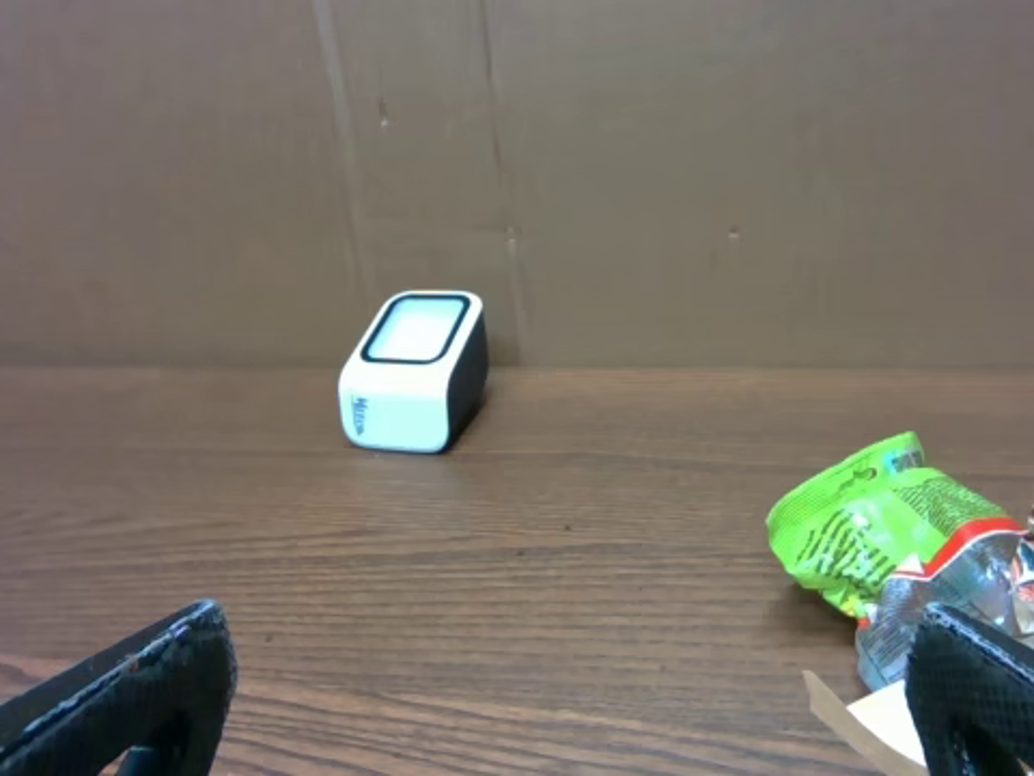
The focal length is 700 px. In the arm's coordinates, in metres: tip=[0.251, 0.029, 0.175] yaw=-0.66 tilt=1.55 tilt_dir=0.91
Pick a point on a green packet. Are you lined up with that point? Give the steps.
Green packet: pixel (886, 529)
Where the gripper would land if it went straight down: below the image
Error right in the image ≈ 0.142 m
Error up in the image ≈ 0.204 m
Image right, in the arm's axes = (cos(yaw), sin(yaw)) = (cos(-0.66), sin(-0.66)) = (0.790, -0.613)
Image up, in the arm's axes = (-sin(yaw), cos(yaw)) = (0.613, 0.790)
Move = error right × image right + error up × image up = 0.142 × (0.790, -0.613) + 0.204 × (0.613, 0.790) = (0.237, 0.074) m
Goal = tip + move = (0.251, 0.029) + (0.237, 0.074) = (0.488, 0.103) m
Distance to move = √(0.237² + 0.074²) = 0.248 m
Lined up (within 0.02 m)? 0.248 ≥ 0.02, so no
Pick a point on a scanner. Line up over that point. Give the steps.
Scanner: pixel (414, 371)
Where the gripper would land if it went straight down: below the image
Error right in the image ≈ -0.124 m
Error up in the image ≈ 0.395 m
Image right, in the arm's axes = (cos(yaw), sin(yaw)) = (cos(-0.66), sin(-0.66)) = (0.790, -0.613)
Image up, in the arm's axes = (-sin(yaw), cos(yaw)) = (0.613, 0.790)
Move = error right × image right + error up × image up = -0.124 × (0.790, -0.613) + 0.395 × (0.613, 0.790) = (0.144, 0.388) m
Goal = tip + move = (0.251, 0.029) + (0.144, 0.388) = (0.395, 0.417) m
Distance to move = √(0.144² + 0.388²) = 0.414 m
Lined up to begin with (within 0.02 m)? 0.414 ≥ 0.02, so no
